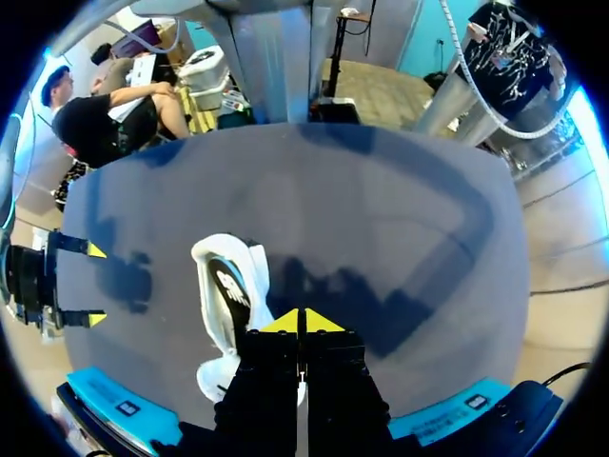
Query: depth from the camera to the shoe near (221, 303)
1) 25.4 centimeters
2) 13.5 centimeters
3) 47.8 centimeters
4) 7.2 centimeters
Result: 1
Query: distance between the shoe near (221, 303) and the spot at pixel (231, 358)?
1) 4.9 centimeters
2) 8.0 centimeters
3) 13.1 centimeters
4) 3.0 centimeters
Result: 2
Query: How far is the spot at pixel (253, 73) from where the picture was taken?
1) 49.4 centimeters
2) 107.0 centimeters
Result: 1
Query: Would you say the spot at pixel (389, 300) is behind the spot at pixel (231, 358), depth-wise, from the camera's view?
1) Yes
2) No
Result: 1
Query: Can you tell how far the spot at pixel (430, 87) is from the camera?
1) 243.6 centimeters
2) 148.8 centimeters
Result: 2
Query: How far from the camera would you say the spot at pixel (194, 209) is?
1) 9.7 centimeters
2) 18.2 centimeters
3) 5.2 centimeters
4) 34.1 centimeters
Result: 4
